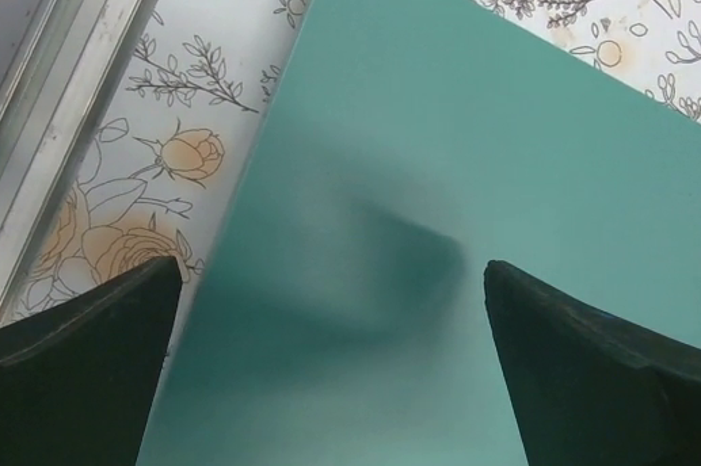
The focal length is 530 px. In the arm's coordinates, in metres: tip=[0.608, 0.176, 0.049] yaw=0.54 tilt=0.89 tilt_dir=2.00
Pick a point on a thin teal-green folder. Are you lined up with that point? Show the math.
Thin teal-green folder: pixel (434, 142)
Where the gripper would land if lowered straight down: (320, 263)
Gap right in the picture ≈ 0.038 m
Gap up in the picture ≈ 0.040 m
Picture right, in the arm's axes = (cos(yaw), sin(yaw)) = (cos(0.54), sin(0.54)) = (0.858, 0.514)
Picture up, in the arm's axes = (-sin(yaw), cos(yaw)) = (-0.514, 0.858)
Move = gap right × picture right + gap up × picture up = 0.038 × (0.858, 0.514) + 0.040 × (-0.514, 0.858) = (0.012, 0.054) m
Target = tip + move = (0.608, 0.176) + (0.012, 0.054) = (0.620, 0.230) m
Length of the move = √(0.012² + 0.054²) = 0.055 m
Lined up (within 0.02 m)? 0.055 ≥ 0.02, so no
